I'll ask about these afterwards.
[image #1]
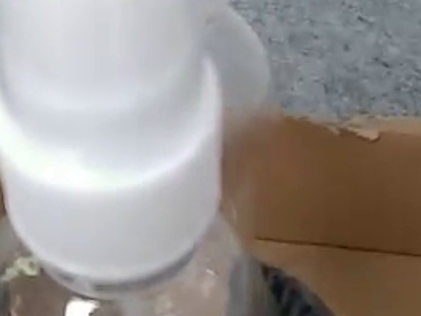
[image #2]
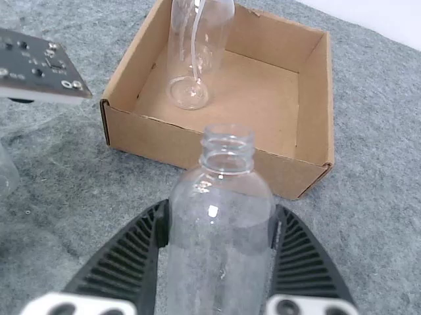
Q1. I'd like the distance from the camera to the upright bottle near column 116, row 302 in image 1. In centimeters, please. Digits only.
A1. 9

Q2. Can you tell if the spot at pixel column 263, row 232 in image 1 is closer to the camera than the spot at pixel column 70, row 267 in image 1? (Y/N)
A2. N

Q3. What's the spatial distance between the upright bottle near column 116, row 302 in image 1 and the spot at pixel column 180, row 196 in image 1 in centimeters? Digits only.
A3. 2

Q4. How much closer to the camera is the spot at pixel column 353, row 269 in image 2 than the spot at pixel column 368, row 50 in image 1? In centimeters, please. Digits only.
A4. 5

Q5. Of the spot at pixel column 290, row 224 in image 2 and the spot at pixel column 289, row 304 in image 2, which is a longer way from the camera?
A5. spot at pixel column 290, row 224 in image 2

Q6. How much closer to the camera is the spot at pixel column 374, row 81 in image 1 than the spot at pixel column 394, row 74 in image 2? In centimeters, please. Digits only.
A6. 11

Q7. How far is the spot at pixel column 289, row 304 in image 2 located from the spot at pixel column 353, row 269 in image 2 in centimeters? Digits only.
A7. 17

